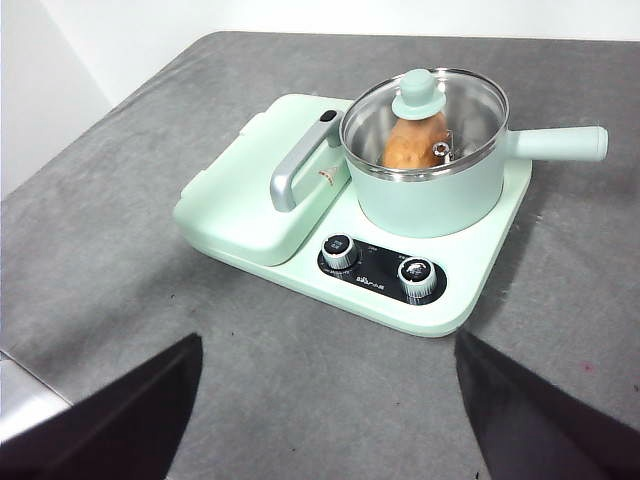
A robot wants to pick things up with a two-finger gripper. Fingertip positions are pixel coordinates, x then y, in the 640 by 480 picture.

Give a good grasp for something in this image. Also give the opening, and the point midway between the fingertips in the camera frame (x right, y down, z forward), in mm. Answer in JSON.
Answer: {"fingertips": [[389, 284], [448, 275]], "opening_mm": 54, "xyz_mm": [83, 38, 413]}

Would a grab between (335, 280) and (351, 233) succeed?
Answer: No

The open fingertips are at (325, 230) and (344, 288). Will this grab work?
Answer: Yes

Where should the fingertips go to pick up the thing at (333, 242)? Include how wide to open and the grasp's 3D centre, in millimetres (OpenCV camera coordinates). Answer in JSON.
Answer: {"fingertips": [[317, 245], [365, 266]], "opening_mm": 60, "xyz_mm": [13, 17, 454]}

